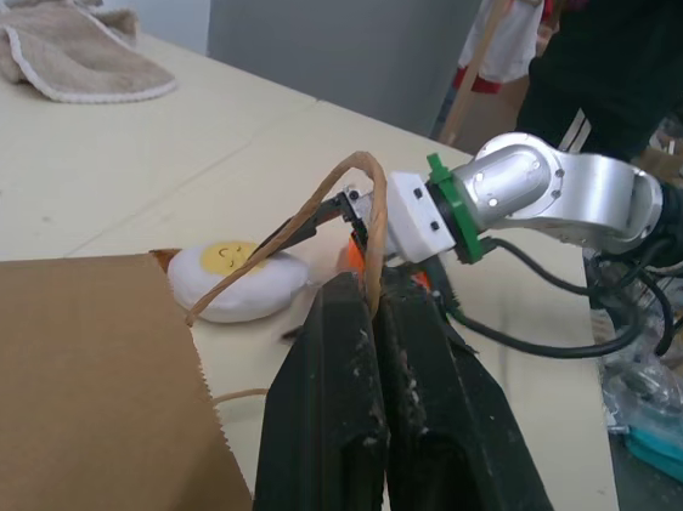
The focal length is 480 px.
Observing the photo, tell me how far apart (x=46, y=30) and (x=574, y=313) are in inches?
24.13

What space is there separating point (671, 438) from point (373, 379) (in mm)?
1470

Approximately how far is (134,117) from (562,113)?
2.616 ft

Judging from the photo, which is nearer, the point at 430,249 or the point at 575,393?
the point at 430,249

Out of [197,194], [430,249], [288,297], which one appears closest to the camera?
[430,249]

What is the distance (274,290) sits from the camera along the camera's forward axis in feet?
1.02

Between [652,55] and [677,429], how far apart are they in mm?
902

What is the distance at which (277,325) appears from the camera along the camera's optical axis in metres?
0.32

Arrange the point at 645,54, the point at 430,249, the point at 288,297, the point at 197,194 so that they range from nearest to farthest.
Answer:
the point at 430,249
the point at 288,297
the point at 197,194
the point at 645,54

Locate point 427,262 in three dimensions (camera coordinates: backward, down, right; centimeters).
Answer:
(-26.1, 0.4, 4.6)

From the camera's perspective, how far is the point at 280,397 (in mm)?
65

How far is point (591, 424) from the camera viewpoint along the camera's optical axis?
0.32 meters

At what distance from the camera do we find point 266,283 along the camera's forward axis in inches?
12.18

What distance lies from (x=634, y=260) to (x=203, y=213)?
319 millimetres

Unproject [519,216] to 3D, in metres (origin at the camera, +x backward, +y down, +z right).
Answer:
(-0.299, -0.024, 0.110)

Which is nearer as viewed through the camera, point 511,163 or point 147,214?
point 511,163

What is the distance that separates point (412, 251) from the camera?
251mm

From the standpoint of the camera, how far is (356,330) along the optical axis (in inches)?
2.71

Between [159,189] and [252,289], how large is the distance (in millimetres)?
160

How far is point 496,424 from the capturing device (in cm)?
6.1

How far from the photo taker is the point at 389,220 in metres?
0.25

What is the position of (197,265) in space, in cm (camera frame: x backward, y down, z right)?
(-30.8, 0.6, -9.3)
